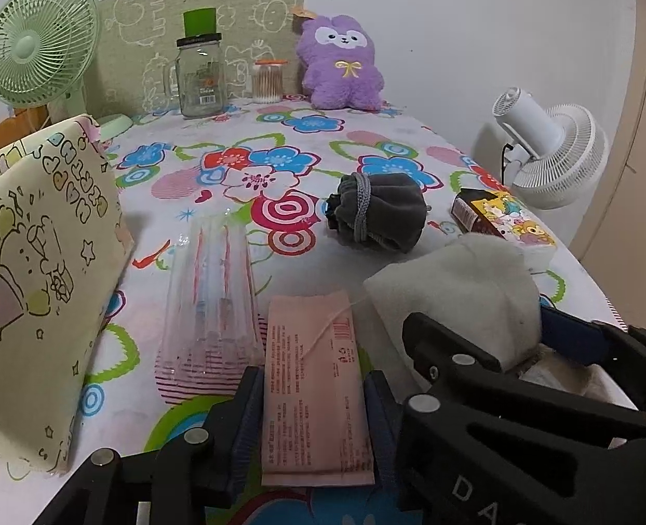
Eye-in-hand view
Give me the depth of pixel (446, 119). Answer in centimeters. 67.5
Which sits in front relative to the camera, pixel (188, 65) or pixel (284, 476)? pixel (284, 476)
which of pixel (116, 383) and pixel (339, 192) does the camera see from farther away pixel (339, 192)
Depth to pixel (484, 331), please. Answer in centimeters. 11.6
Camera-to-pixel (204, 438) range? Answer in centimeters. 6.7
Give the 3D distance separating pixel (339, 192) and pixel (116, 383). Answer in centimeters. 15.8
